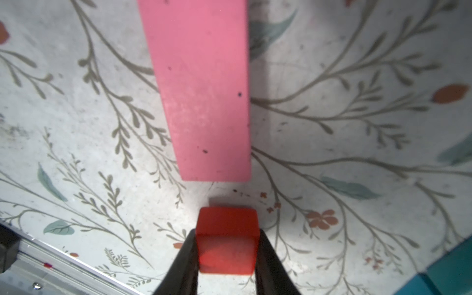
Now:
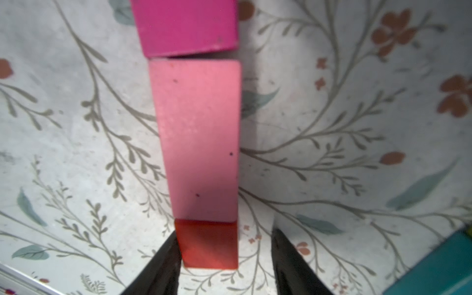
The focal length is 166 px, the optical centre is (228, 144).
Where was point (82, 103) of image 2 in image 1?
[79, 62]
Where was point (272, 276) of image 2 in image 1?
[294, 249]
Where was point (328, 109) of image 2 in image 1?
[361, 33]
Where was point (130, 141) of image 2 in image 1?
[131, 102]
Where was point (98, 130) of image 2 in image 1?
[99, 93]
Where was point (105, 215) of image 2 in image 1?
[118, 188]
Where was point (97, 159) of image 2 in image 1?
[103, 126]
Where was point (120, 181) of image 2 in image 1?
[128, 149]
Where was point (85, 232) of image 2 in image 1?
[102, 206]
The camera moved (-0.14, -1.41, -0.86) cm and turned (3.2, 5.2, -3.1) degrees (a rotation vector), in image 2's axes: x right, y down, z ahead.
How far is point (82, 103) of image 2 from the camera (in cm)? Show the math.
Match in image 1: (79, 62)
Lens distortion: small, but non-square pixels can throw off triangulation
Estimated depth ≈ 7.1 cm
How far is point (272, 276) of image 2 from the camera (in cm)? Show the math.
Match in image 1: (294, 249)
Lens distortion: small, but non-square pixels can throw off triangulation
Estimated depth ≈ 10.9 cm
